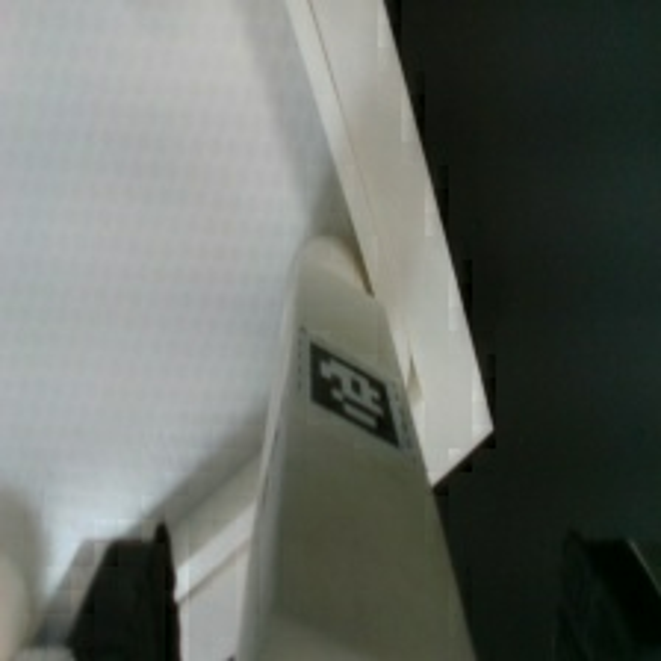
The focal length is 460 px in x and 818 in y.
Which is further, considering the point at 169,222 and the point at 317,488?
the point at 169,222

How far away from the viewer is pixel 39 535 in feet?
0.656

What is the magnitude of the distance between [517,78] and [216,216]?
12.0cm

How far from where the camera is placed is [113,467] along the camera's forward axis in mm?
196

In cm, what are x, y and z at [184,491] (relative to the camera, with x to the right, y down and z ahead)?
(-6.5, 4.0, 20.0)

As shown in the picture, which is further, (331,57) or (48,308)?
(48,308)

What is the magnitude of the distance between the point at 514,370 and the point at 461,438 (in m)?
0.042

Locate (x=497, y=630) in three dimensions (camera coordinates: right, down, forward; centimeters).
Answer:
(7.6, 8.1, 22.1)

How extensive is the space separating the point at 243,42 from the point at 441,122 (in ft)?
0.251

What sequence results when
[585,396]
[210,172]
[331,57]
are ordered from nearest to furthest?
[331,57] < [210,172] < [585,396]

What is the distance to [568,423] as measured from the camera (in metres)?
0.205

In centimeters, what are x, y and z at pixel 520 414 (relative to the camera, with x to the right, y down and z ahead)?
(8.1, 2.2, 20.3)

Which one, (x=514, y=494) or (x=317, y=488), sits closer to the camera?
(x=317, y=488)

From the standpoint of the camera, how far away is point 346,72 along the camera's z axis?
0.150 m

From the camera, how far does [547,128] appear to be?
0.183m

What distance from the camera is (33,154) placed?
174 millimetres

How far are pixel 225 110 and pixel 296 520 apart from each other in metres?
0.123

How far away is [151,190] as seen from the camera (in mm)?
178

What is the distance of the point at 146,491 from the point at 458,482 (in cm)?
13.5

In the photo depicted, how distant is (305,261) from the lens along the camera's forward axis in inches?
6.71

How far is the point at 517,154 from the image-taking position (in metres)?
0.184

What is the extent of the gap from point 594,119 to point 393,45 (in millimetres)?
90

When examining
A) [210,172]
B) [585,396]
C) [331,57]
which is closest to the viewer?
[331,57]
